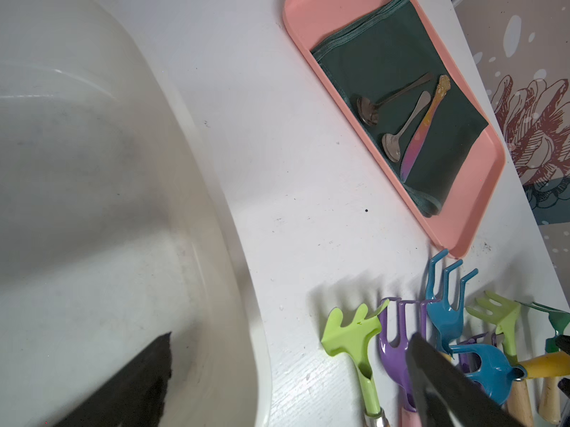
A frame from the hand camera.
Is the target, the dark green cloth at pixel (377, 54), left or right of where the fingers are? right
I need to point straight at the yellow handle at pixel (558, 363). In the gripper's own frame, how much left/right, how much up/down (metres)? 0.331 m to the right; 0.204 m down
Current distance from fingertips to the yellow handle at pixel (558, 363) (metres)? around 0.407 m
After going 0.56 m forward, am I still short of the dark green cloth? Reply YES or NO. NO
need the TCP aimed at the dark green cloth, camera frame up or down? up
